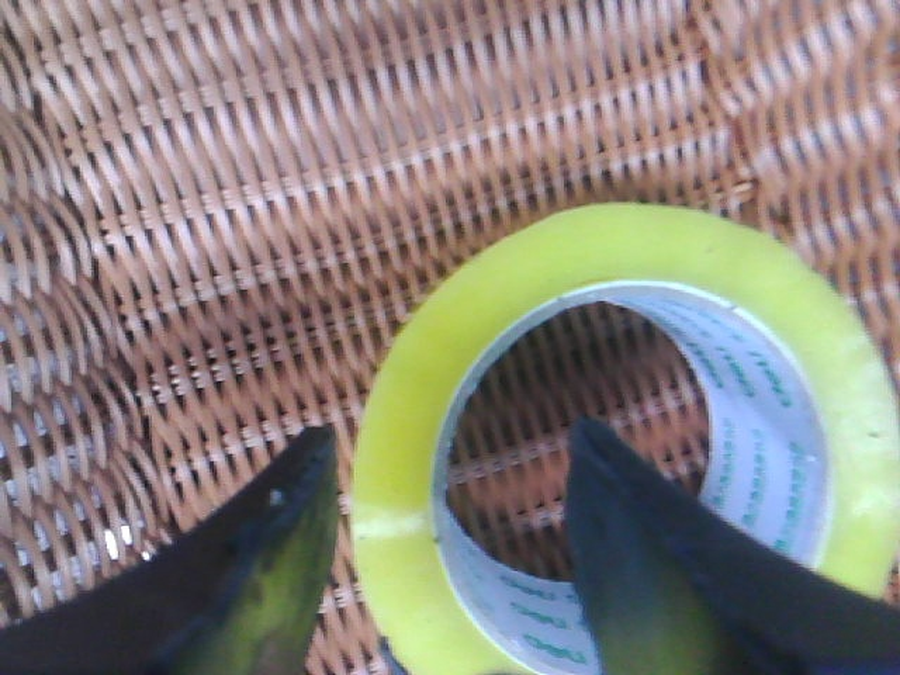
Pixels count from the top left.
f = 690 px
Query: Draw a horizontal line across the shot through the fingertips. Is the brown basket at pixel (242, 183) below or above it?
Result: The brown basket at pixel (242, 183) appears above the fingertips in the shot.
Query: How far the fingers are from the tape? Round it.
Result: I'd put it at 8 centimeters.
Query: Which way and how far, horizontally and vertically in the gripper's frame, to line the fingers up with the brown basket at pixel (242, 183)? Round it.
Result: It's 5 centimeters to the left and 4 centimeters up.
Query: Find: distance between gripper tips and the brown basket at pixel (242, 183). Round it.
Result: I estimate 11 centimeters.
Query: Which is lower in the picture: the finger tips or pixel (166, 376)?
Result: The finger tips are lower in the picture.
